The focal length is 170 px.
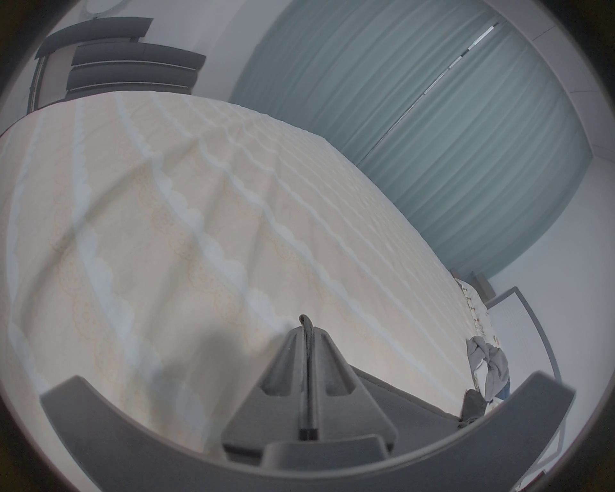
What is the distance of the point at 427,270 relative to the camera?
1.687 feet

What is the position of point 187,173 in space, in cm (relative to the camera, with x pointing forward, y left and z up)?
(14.2, 12.4, 7.6)

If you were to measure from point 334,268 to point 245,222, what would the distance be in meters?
0.111

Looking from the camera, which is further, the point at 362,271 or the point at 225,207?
the point at 362,271

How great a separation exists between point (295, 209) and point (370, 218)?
258 millimetres

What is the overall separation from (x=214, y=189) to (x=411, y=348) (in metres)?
0.317

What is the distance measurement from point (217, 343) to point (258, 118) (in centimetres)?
58.9

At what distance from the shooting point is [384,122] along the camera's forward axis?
101.8 centimetres

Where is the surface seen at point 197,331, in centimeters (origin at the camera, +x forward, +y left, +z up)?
(7.9, 6.4, -4.9)

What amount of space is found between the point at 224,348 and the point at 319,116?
1.610m

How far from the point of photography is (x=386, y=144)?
42.83 inches

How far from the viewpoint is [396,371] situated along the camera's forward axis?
14.5 cm

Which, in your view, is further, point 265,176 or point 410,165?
point 410,165

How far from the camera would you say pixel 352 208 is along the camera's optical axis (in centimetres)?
37.2

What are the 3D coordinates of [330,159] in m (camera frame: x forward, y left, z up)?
(0.622, -0.094, 0.350)

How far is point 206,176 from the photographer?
0.508 ft

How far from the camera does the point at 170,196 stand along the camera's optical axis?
116 mm

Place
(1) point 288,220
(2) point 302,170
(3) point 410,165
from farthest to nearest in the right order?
(3) point 410,165
(2) point 302,170
(1) point 288,220

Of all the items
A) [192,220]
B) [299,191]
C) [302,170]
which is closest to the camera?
[192,220]

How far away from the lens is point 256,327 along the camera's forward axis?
102 mm

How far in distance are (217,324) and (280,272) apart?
0.067 meters

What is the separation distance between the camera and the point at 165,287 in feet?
0.264

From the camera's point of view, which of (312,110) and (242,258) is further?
(312,110)
